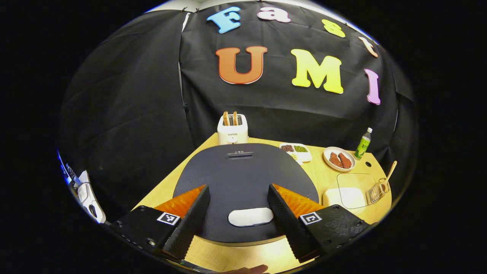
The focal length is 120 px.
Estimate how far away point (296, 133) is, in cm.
73.7
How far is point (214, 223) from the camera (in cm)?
9.6
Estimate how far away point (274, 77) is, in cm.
61.0
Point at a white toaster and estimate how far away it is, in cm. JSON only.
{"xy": [232, 133], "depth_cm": 44.6}
